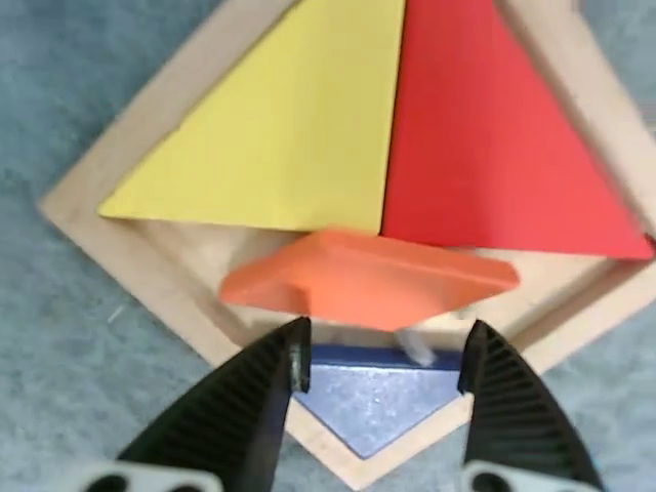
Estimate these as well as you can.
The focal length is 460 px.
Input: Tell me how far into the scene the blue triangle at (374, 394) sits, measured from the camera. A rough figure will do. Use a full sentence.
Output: The range from the camera to the blue triangle at (374, 394) is 13 cm.
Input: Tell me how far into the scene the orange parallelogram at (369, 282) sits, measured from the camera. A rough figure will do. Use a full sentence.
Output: The range from the camera to the orange parallelogram at (369, 282) is 11 cm.
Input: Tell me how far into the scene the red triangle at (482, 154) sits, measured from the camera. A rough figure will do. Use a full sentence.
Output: The range from the camera to the red triangle at (482, 154) is 11 cm.
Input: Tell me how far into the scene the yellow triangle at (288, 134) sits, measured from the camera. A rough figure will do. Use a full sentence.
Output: The range from the camera to the yellow triangle at (288, 134) is 10 cm.
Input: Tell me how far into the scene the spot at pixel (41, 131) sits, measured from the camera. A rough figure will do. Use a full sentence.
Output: The range from the camera to the spot at pixel (41, 131) is 11 cm.
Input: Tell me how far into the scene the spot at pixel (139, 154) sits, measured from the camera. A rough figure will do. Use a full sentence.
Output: The range from the camera to the spot at pixel (139, 154) is 11 cm.
